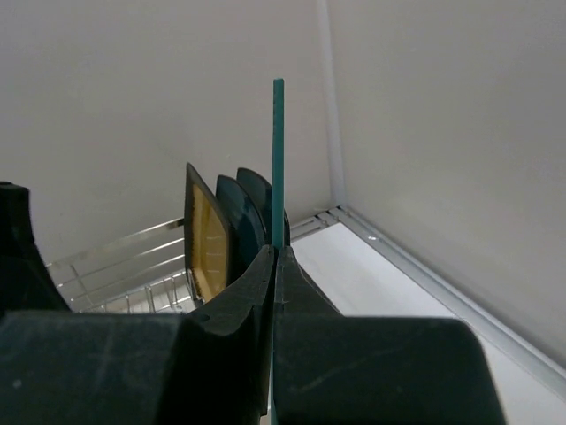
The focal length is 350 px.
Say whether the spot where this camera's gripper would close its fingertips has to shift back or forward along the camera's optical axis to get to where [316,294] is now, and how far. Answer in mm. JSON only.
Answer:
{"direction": "back", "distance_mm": 58}

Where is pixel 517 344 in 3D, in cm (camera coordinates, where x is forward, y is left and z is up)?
(46.0, -30.4, -18.1)

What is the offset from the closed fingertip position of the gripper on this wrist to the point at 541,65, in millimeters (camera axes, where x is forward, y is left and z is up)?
(190, -254, 162)

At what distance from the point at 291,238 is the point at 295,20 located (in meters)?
0.406

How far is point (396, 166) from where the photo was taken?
0.600m

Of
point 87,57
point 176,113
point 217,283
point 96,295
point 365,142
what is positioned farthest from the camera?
point 365,142

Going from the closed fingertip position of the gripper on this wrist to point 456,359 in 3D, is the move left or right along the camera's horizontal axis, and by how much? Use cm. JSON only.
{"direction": "right", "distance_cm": 2.1}

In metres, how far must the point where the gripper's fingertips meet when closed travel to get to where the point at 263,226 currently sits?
0.226

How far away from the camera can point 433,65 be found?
453 mm

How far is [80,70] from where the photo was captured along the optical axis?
48.9cm

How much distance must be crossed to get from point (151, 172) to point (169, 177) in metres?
0.032

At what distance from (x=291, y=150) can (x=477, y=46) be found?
0.391 m

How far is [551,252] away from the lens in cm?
39.9

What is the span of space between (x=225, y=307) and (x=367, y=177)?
25.31 inches

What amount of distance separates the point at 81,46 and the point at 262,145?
0.325 metres

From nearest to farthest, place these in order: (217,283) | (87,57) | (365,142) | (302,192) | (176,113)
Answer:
(217,283), (87,57), (176,113), (365,142), (302,192)

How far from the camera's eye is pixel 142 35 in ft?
1.662

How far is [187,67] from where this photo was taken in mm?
554

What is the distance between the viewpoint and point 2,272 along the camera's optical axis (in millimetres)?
243

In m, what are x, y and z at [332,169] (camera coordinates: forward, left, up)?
(0.784, -0.093, 0.091)

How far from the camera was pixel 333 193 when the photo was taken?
2.680 ft

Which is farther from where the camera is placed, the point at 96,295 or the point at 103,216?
the point at 103,216

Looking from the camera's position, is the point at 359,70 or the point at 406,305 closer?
the point at 406,305

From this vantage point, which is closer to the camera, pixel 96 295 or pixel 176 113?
pixel 96 295

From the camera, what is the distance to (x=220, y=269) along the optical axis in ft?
1.261

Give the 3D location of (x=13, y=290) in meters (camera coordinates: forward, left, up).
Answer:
(0.245, 0.198, -0.058)

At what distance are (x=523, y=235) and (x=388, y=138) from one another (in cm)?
25.7
